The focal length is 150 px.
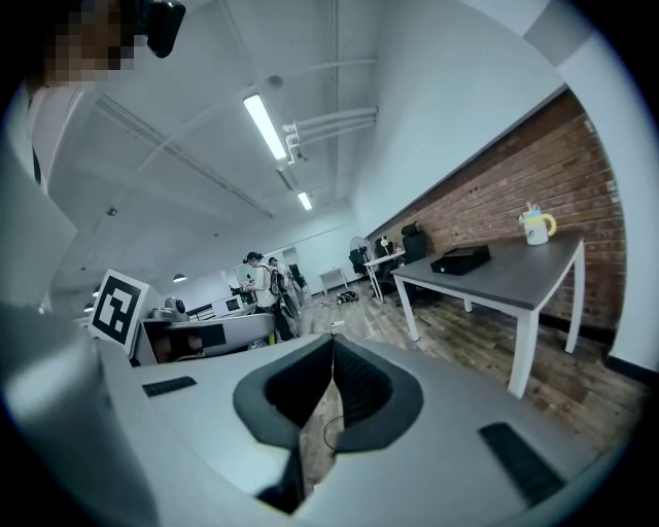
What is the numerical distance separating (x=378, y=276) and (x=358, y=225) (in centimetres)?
284.6

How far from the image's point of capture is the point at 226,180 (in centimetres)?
268.4

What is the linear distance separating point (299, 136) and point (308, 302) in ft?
13.804

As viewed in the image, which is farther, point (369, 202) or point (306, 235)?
point (306, 235)

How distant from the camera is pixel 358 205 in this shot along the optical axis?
4.315m

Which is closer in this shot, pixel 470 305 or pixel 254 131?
pixel 470 305

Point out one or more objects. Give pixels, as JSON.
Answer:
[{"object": "box", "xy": [460, 259]}]

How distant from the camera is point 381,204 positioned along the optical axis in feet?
9.295

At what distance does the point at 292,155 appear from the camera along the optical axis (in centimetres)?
209.8

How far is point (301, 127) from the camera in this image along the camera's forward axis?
161.5 cm

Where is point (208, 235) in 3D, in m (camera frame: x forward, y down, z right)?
(4.628, -0.785, -4.286)

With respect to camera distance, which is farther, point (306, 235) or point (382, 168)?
point (306, 235)

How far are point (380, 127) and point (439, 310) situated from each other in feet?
8.372

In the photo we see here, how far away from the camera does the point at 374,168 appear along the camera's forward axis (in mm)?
2519

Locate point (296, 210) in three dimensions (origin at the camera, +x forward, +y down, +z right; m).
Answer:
(5.310, -1.666, -1.222)

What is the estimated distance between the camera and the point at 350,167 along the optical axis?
3488 millimetres

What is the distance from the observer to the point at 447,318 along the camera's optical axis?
1.398 meters

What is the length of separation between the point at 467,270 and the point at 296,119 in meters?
2.728
